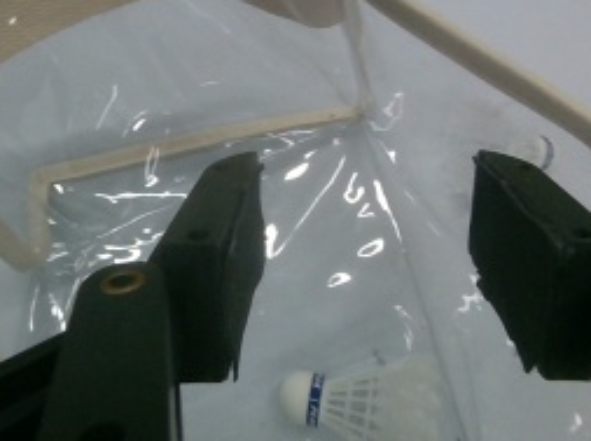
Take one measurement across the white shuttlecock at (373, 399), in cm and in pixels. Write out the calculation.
Physical size ≈ 9.2 cm
Endpoints: (281, 399), (440, 399)
Apparent size = 440 - 281 = 159 px
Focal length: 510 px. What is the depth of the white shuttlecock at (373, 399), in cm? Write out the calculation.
Depth = focal length × physical size / apparent size = 510 × 9.2 / 159 = 29.5 cm
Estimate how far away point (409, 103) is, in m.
0.358
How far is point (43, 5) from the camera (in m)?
0.191
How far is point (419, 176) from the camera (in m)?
0.340
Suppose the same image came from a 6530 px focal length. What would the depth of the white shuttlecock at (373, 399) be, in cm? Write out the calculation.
Depth = focal length × physical size / apparent size = 6530 × 9.2 / 159 = 377.8 cm
